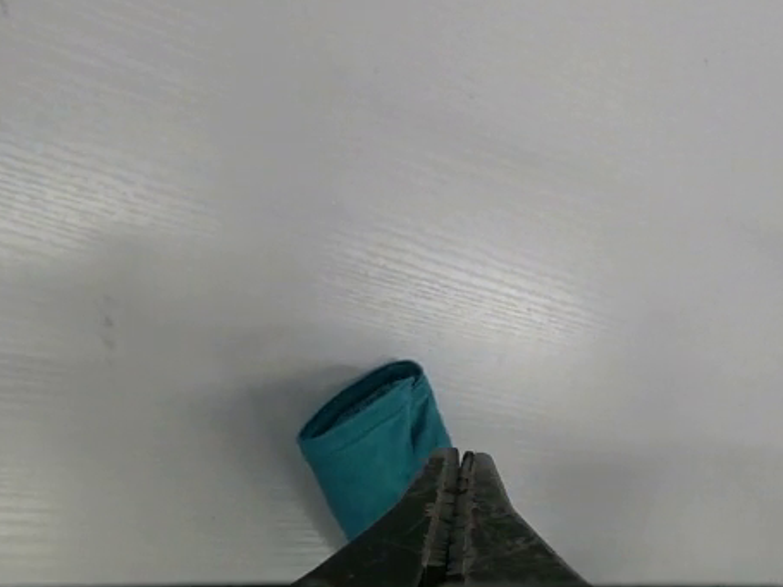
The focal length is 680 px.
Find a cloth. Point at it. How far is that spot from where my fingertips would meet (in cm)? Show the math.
Where the fingertips would meet: at (461, 461), depth ≈ 14.9 cm
Cloth: at (367, 443), depth ≈ 26.9 cm
Forward = object depth - fingertip depth = 26.9 - 14.9 = 12.0 cm
Right of the fingertips ≈ -4.2 cm
Down from the fingertips ≈ 0.6 cm
Total distance = √(forward² + right² + down²) = √(12.0² + (-4.2)² + 0.6²) = 12.7 cm
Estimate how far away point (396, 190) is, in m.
0.290
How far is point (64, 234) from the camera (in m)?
0.234
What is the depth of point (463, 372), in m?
0.319
